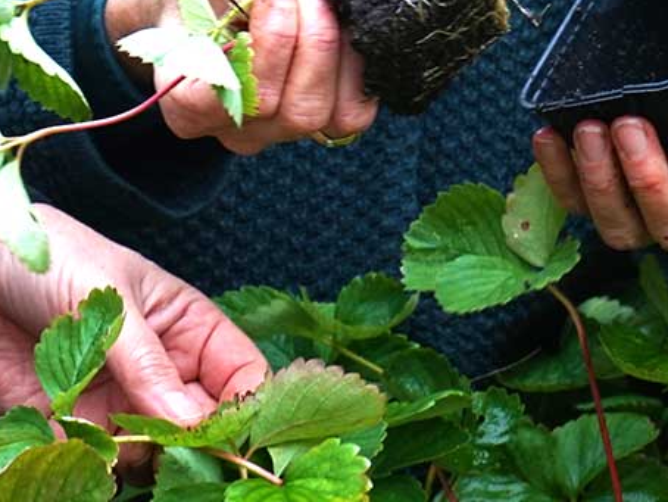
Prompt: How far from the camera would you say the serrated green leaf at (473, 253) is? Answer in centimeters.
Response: About 77.5 cm.

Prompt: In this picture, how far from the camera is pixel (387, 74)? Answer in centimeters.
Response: About 74.1 cm.

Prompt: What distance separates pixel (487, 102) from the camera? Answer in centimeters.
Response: About 97.2 cm.

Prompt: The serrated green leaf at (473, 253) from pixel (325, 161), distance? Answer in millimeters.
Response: About 211 mm.

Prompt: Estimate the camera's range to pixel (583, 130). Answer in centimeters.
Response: About 74.3 cm.

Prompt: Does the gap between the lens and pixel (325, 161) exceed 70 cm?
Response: Yes.

